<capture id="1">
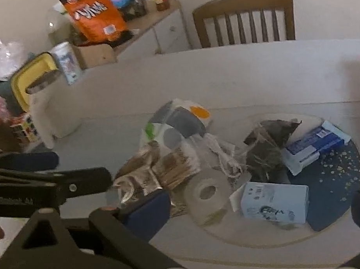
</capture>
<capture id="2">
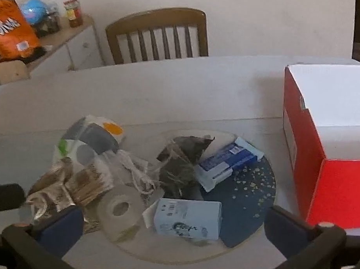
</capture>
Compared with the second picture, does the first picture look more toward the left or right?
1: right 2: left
2
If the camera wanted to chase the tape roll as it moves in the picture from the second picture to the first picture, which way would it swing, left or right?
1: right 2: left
1
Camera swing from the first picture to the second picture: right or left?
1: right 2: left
1
